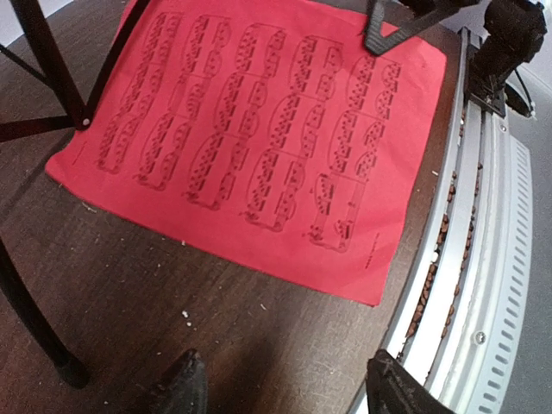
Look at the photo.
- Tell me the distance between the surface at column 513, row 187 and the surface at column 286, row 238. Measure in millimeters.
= 268
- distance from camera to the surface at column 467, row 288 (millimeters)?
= 202
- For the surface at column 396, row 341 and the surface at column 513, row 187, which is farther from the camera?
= surface at column 513, row 187
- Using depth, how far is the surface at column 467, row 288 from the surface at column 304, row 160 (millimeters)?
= 170
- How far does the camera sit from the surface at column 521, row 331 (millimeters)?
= 185
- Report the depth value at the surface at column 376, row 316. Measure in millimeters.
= 188
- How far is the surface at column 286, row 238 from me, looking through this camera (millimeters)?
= 201
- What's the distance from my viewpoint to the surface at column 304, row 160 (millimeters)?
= 204
